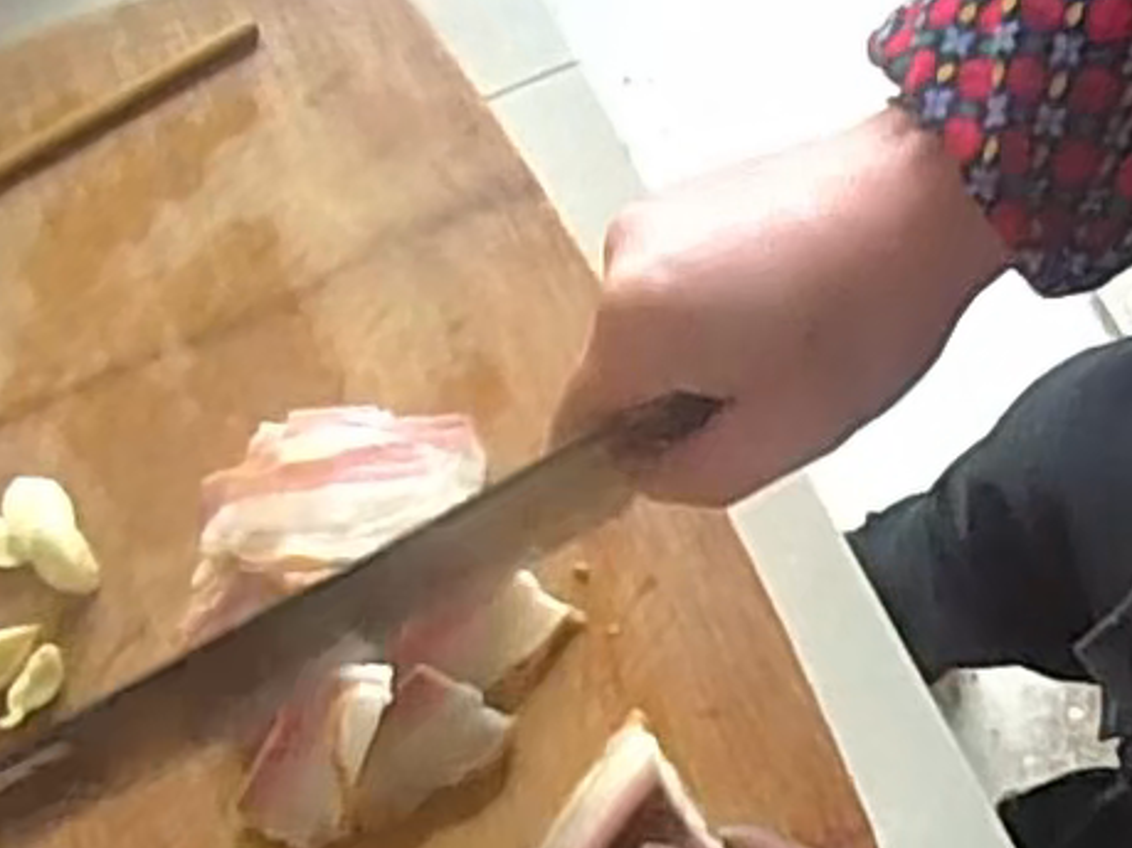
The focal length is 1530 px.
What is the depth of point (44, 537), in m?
0.496
